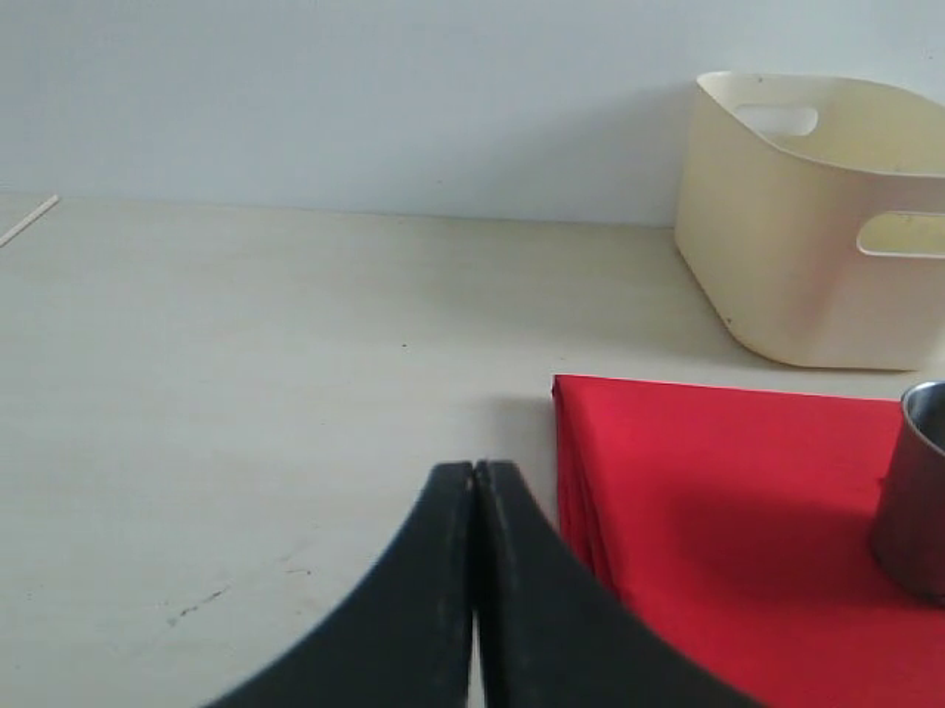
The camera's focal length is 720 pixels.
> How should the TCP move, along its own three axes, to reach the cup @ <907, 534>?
Right by 179 mm, down by 117 mm, forward by 152 mm
